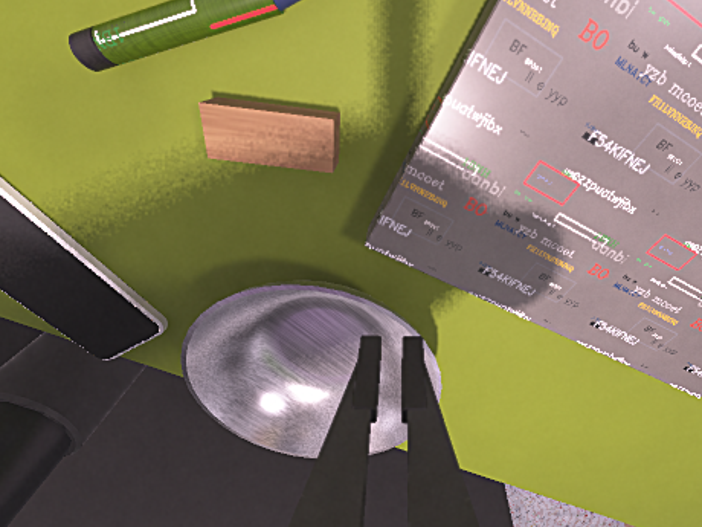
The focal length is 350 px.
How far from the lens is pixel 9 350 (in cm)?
55.8

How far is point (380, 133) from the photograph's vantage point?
6.97 inches

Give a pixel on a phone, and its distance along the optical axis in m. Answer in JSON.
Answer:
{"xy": [26, 254], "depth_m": 0.241}

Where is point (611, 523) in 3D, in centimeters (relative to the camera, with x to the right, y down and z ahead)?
(137.1, 135.7, 167.8)

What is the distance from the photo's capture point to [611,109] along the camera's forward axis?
0.436ft

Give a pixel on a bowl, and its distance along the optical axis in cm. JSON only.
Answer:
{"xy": [295, 362], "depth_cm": 27.0}

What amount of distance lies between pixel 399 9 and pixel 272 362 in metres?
0.231

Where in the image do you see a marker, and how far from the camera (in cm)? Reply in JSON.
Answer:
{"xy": [179, 23], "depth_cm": 15.3}

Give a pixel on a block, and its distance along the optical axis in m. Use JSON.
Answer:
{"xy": [270, 133], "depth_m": 0.168}

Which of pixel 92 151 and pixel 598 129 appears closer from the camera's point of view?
pixel 598 129

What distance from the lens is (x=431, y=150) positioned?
0.154 meters

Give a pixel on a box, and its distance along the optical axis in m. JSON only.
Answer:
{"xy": [655, 170], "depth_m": 0.142}

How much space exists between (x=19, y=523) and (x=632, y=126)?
64.3 centimetres

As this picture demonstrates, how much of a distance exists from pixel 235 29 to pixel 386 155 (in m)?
0.085

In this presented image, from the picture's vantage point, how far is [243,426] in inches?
10.38

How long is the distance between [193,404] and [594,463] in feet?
1.795

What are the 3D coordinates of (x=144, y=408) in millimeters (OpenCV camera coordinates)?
(-289, 209, 560)

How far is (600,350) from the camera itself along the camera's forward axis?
20.1 cm

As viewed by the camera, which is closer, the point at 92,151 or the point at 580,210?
the point at 580,210

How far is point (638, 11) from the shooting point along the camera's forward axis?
115 mm

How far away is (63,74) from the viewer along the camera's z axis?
0.615 feet
